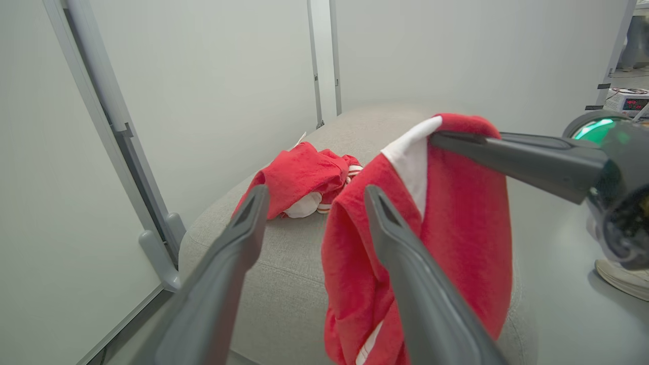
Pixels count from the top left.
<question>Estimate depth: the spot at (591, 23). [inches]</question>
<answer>31.1</answer>
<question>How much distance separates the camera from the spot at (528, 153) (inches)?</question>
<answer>5.0</answer>
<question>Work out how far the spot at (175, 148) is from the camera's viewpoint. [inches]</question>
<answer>26.4</answer>
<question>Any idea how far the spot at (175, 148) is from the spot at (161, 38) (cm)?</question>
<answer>28.0</answer>
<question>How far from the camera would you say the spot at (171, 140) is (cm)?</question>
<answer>65.7</answer>
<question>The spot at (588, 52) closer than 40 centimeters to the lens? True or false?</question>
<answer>false</answer>
